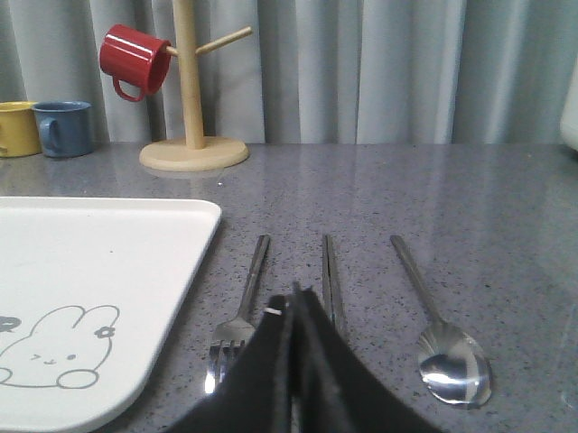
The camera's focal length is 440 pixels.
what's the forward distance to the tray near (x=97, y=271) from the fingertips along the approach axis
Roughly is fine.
Roughly 195 mm.
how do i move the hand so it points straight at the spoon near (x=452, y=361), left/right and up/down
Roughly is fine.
85 mm right / 90 mm down.
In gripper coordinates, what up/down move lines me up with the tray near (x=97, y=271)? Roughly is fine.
91 mm down.
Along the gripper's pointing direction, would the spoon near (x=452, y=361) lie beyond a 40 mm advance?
Yes.
